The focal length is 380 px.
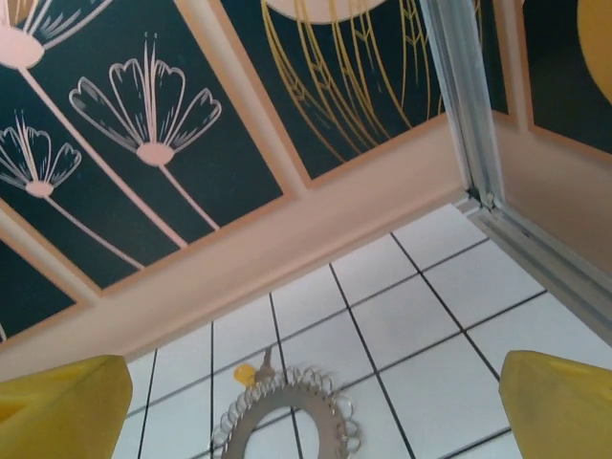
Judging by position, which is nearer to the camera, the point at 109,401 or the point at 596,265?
the point at 109,401

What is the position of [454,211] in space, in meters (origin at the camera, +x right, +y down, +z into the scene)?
(0.208, -0.030, 0.527)

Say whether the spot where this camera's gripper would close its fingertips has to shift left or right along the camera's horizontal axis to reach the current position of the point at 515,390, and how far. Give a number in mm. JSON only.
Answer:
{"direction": "right", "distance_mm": 46}

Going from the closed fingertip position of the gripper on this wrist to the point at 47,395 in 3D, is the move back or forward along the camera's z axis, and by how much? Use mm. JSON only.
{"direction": "back", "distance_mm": 23}

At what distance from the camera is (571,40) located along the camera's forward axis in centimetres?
31.8

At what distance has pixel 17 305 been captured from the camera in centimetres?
54.5

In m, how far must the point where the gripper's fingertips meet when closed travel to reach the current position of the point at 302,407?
0.343

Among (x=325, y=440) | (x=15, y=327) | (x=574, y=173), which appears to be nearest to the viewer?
(x=325, y=440)

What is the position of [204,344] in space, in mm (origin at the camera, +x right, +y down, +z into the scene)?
(-147, 161, 544)

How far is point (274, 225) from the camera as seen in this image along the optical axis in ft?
1.832

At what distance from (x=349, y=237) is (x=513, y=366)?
0.499m

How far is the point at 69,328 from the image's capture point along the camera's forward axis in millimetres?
583

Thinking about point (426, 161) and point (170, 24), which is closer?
point (170, 24)

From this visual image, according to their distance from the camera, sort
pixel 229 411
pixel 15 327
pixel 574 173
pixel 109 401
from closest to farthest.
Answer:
pixel 109 401
pixel 574 173
pixel 229 411
pixel 15 327

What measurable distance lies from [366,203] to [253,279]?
21.2cm

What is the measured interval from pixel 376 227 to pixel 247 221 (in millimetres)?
195

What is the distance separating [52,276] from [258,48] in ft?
1.389

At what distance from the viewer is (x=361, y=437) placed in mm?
354

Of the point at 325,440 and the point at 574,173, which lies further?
the point at 574,173

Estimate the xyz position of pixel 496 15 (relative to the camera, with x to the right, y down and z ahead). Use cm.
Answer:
(19.9, -22.7, 39.0)

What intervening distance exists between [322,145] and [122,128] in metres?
0.249

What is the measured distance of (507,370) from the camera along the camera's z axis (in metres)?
0.090

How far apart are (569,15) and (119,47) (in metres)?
0.431

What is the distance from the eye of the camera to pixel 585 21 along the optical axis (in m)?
0.298

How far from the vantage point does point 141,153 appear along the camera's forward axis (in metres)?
0.468

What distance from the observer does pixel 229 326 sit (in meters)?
0.548

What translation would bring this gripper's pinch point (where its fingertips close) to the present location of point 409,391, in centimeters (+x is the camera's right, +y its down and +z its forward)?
(10.0, 12.0, 27.4)
